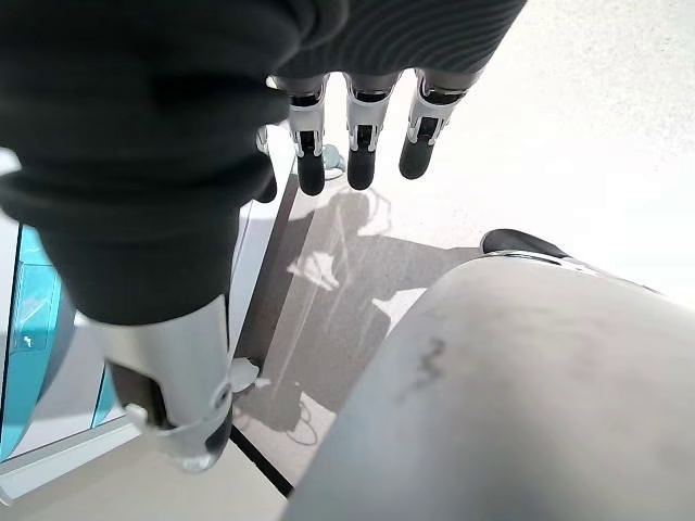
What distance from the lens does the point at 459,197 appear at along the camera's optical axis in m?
0.64

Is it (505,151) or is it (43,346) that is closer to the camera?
(43,346)

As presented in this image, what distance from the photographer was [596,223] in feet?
1.76

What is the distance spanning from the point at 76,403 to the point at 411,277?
23.88 inches

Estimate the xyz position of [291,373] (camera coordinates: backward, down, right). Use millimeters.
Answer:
(-875, 282, -132)

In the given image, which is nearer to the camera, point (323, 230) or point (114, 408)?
point (114, 408)

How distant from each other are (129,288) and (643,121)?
70.1 cm

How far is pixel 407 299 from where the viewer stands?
0.71 m

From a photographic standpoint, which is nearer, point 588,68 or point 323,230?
point 588,68

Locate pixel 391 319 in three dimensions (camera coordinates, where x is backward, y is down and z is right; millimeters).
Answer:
(-730, 117, 108)

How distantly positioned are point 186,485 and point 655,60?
1197mm

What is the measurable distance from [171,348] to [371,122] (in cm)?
11.6

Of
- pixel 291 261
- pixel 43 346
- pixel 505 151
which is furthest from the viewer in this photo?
pixel 291 261

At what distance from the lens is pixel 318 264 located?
81.8 cm

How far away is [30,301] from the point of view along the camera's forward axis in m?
0.39

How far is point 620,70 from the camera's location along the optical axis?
50.9 cm

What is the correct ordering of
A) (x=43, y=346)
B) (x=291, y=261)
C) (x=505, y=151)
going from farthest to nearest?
(x=291, y=261) → (x=505, y=151) → (x=43, y=346)

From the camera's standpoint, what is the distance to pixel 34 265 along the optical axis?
37.7cm

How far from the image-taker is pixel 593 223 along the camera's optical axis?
54.0 centimetres

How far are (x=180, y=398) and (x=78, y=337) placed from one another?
514 mm

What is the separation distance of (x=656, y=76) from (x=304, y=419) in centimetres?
96.1

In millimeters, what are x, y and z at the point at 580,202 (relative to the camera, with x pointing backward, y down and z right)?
(-547, -106, 392)

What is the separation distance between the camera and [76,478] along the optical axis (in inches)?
27.45
